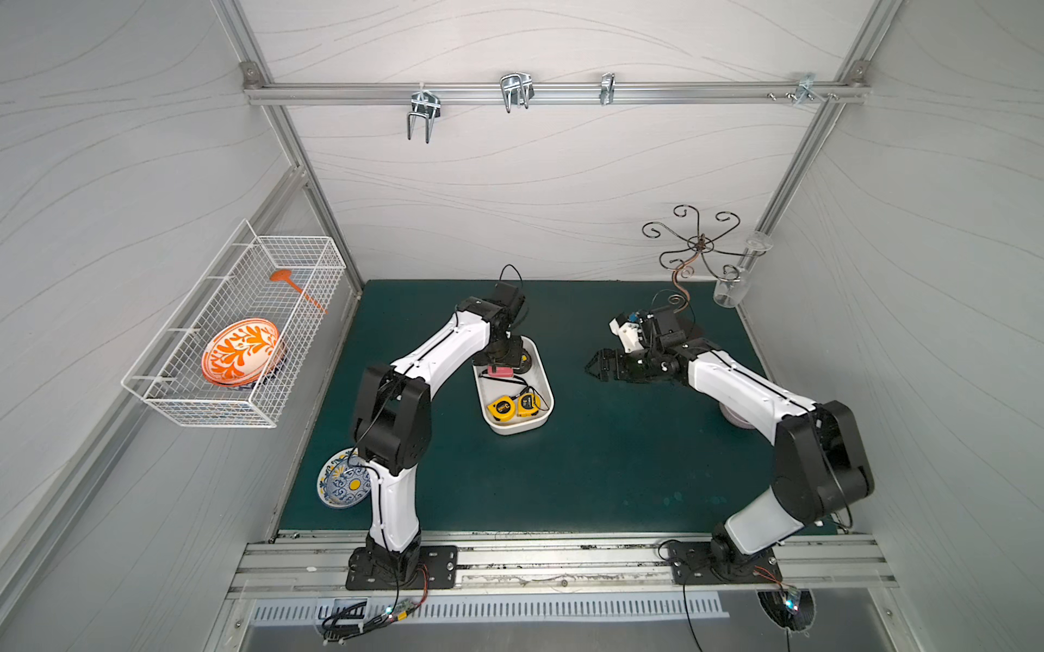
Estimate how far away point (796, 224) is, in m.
1.010
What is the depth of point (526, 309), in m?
0.807
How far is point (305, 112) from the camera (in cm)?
86.6
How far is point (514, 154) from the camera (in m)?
0.949
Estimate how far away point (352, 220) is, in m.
1.087
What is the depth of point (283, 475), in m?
0.892
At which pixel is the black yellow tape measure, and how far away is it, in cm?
(528, 403), 94.1 cm
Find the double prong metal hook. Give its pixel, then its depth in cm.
(426, 104), 79.7 cm
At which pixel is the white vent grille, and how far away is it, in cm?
(602, 607), 71.4 cm
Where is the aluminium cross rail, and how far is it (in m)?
(258, 92), 0.775 m
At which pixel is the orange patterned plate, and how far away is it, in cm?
(244, 353), 65.0 cm
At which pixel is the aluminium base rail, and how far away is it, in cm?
(488, 559), 76.9 cm
